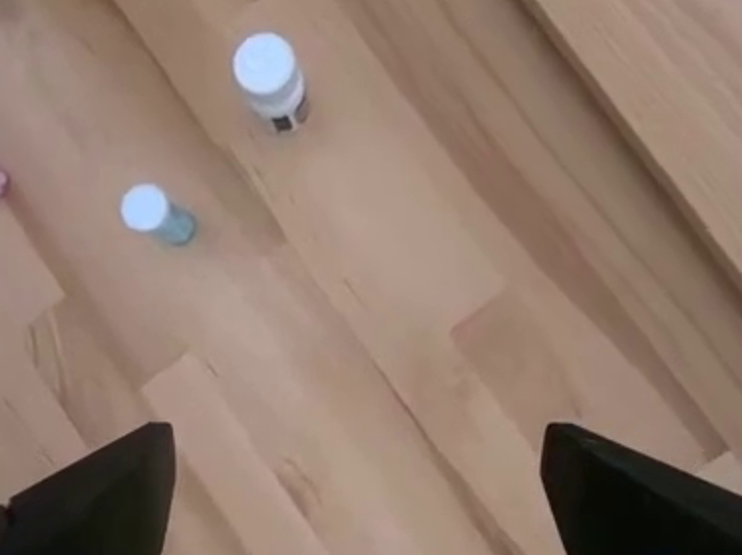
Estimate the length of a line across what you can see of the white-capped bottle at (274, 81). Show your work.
Actual size ≈ 3.2 cm
Opposite edges: (245, 93), (301, 72)
Size in pixels = √((301 - 245)² + (93 - 72)²) = 60 px
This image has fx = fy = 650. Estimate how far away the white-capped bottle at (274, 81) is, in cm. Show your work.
Distance from the camera = focal length · actual size / size in pixels = 650 · 3.2 / 60 = 34.7 cm
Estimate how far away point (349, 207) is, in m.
0.403
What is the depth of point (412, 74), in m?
0.399
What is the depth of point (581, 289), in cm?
38.6
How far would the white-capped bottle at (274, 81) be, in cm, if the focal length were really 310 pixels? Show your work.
Distance from the camera = focal length · actual size / size in pixels = 310 · 3.2 / 60 = 16.5 cm
